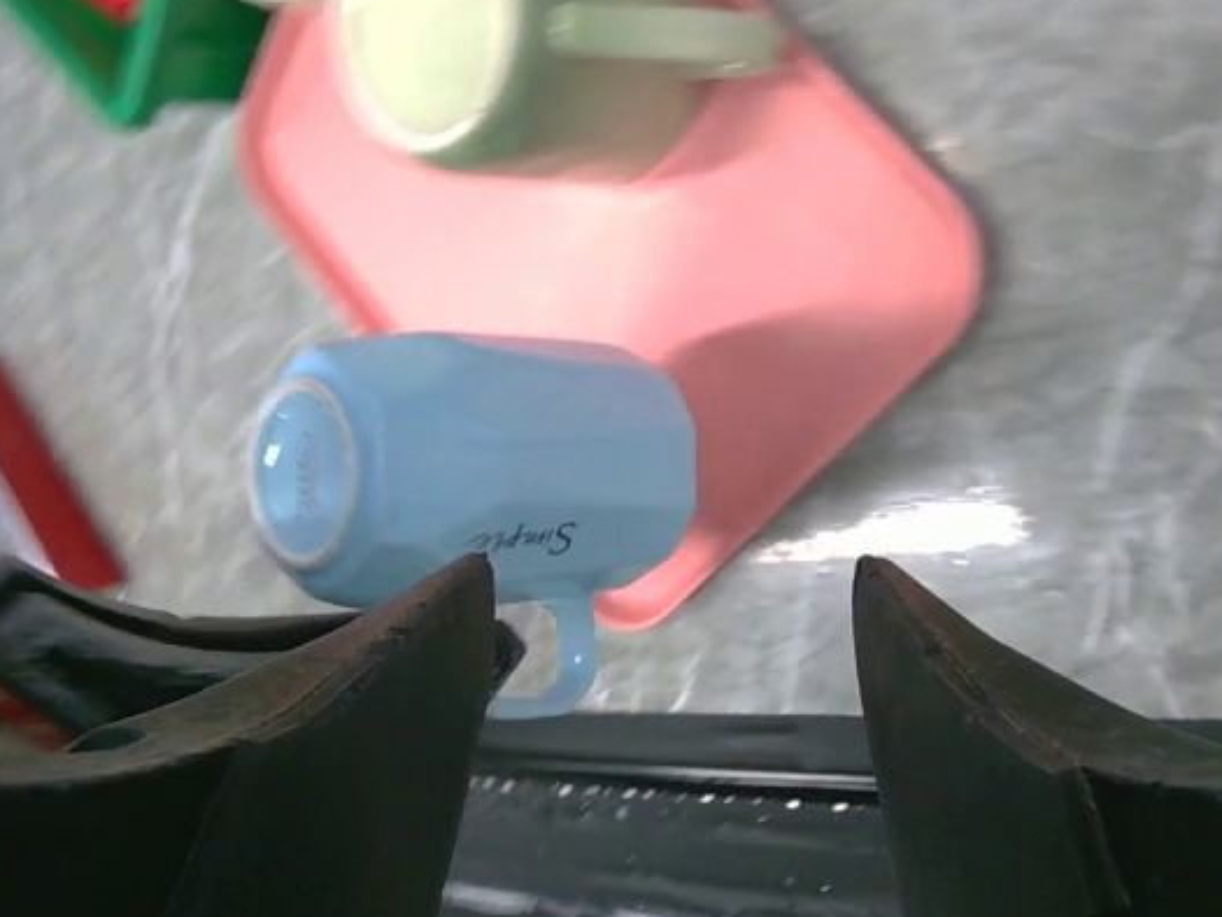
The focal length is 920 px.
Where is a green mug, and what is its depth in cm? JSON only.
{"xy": [508, 38], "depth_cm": 24.5}
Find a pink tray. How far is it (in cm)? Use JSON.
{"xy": [792, 268], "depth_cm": 31.5}
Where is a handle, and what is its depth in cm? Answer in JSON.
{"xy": [715, 43], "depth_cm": 26.1}
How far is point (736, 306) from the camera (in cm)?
32.9
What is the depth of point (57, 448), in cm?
60.7
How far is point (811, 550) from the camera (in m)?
0.340
